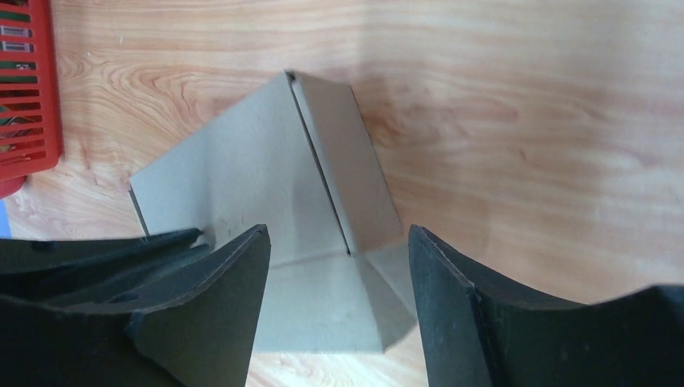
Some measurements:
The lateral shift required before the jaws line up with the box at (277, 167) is 25 mm to the left.
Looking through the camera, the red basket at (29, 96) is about 373 mm away.
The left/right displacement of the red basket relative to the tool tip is 332 mm to the left.
